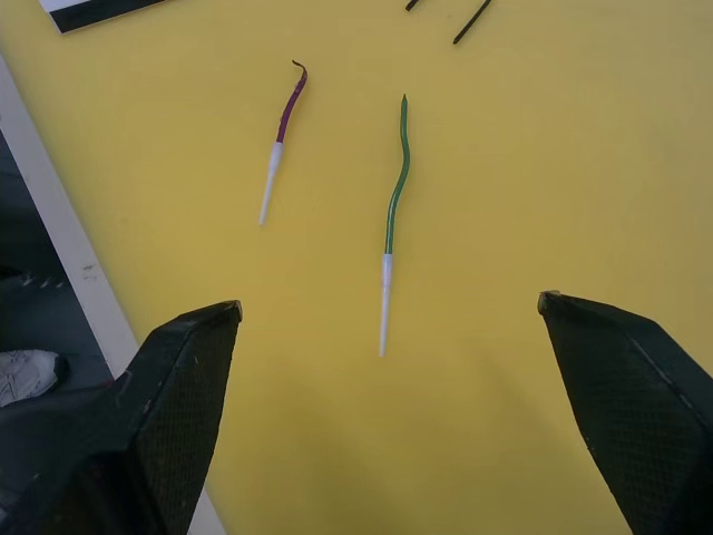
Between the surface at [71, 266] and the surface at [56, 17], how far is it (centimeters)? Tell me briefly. The distance is about 15.1 cm.
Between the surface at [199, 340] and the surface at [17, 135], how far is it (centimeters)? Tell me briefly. The distance is about 20.7 cm.
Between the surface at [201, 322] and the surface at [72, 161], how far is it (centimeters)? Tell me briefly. The distance is about 17.2 cm.
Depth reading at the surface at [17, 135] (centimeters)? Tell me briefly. Approximately 21.0 cm.
